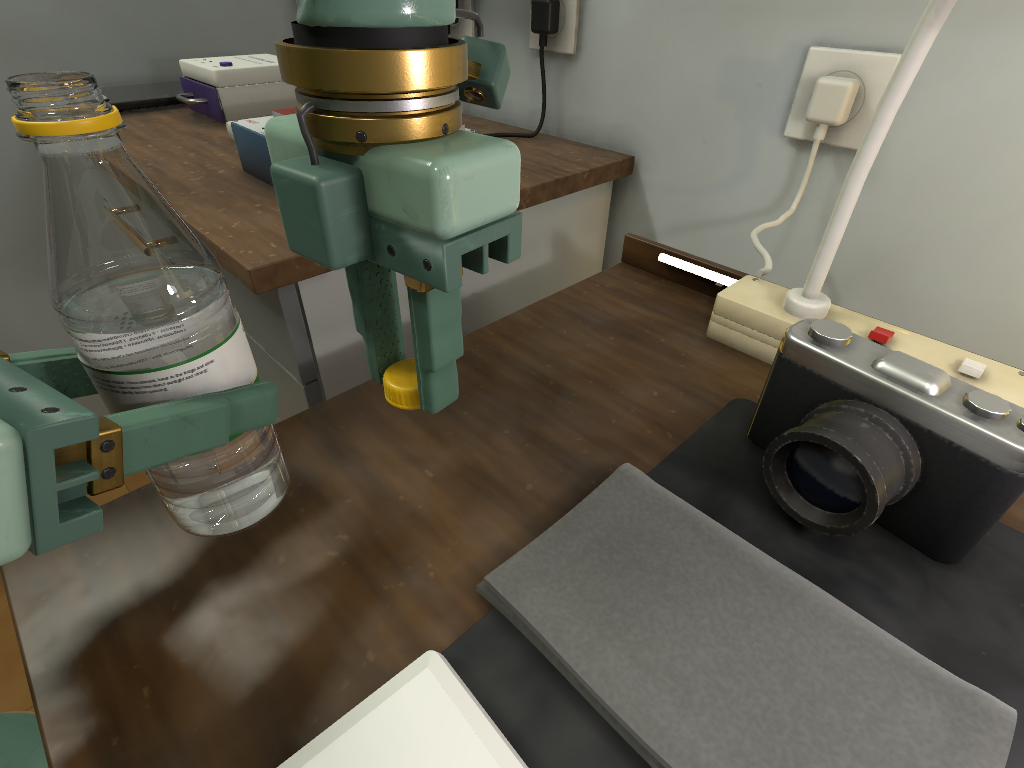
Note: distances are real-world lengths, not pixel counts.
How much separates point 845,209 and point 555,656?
1.119 feet

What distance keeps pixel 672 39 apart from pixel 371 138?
23.45 inches

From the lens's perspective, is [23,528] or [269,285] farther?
[269,285]

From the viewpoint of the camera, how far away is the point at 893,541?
0.29 metres

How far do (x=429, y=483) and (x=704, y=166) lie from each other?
1.835 feet

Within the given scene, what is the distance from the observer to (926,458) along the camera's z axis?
0.27 meters

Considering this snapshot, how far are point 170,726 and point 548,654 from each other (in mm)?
156

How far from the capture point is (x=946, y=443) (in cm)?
25.8

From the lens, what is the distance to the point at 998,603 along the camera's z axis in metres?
0.26

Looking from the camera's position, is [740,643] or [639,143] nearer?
[740,643]

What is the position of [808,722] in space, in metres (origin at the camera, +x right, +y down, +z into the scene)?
(0.117, 0.133, 0.212)

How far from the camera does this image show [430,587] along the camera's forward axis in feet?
0.88

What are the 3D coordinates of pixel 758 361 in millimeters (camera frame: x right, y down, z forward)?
(198, -18, 432)

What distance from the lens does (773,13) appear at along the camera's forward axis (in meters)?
0.55

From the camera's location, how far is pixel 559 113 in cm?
79.3

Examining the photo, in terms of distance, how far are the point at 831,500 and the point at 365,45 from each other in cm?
29.1

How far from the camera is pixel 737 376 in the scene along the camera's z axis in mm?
415

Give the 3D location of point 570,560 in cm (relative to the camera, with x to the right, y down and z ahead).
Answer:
(2.9, 8.8, 26.9)

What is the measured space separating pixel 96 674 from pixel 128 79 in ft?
3.96

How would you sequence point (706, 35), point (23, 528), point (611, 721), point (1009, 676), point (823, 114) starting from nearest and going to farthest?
point (23, 528) → point (611, 721) → point (1009, 676) → point (823, 114) → point (706, 35)

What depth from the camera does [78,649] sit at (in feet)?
0.79

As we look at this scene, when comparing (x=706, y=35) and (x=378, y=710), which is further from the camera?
(x=706, y=35)

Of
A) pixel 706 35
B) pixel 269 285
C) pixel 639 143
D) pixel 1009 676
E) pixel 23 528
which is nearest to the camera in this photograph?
pixel 23 528
